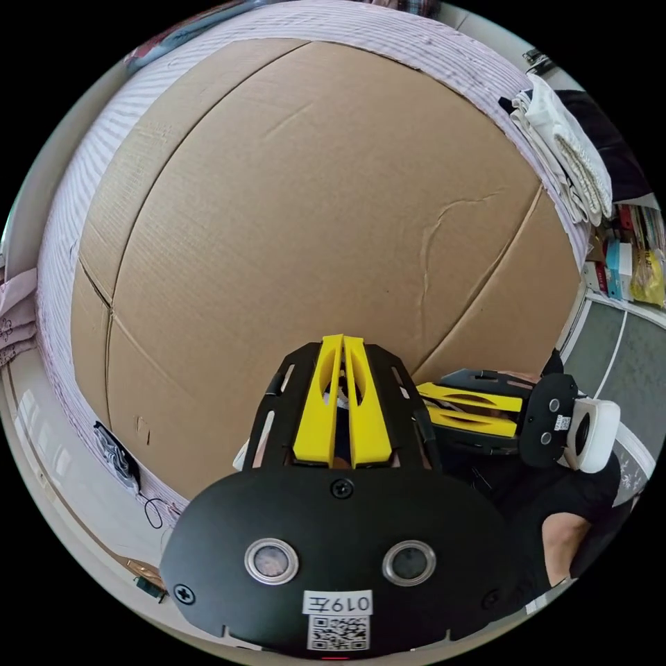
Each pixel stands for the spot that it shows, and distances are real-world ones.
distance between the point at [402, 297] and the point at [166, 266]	357 mm
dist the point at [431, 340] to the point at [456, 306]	61 mm
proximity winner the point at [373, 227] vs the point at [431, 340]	The point at [373, 227]
